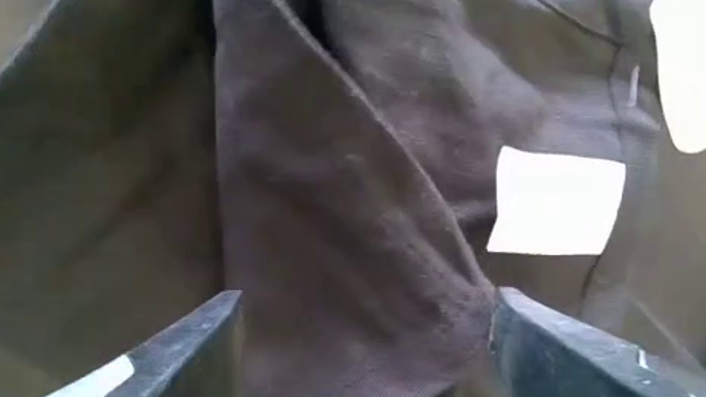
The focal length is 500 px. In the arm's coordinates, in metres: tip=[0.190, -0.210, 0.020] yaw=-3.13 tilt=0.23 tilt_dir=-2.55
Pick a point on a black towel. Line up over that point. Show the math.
Black towel: at (347, 240)
Going straight down, the gripper lands at: (355, 287)
Offset right in the picture ≈ -0.002 m
Offset up in the picture ≈ 0.012 m
Picture right, in the arm's axes = (cos(yaw), sin(yaw)) = (cos(-3.13), sin(-3.13)) = (-1.000, -0.012)
Picture up, in the arm's axes = (-sin(yaw), cos(yaw)) = (0.012, -1.000)
Move = offset right × picture right + offset up × picture up = -0.002 × (-1.000, -0.012) + 0.012 × (0.012, -1.000) = (0.002, -0.012) m
New position = tip + move = (0.190, -0.210) + (0.002, -0.012) = (0.192, -0.222) m
Length of the move = √(0.002² + (-0.012)²) = 0.012 m
Lined up already (within 0.02 m)? 0.012 < 0.02, so yes
